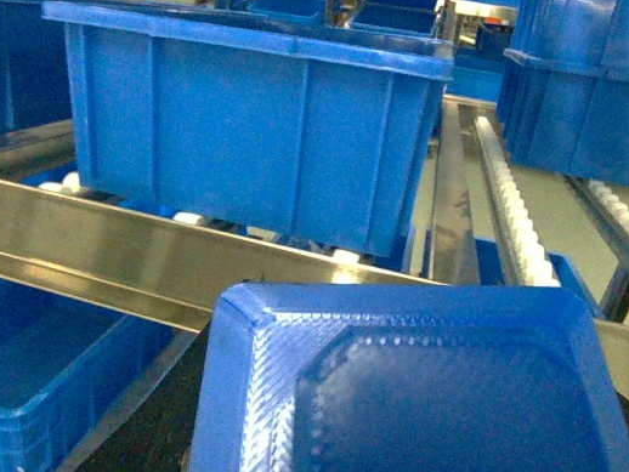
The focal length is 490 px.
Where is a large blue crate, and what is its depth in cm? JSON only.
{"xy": [232, 117], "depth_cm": 40.4}
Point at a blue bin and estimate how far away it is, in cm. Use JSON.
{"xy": [327, 375], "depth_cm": 7.1}
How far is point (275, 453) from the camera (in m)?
0.065
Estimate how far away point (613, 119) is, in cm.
73.2
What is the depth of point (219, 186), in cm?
43.2
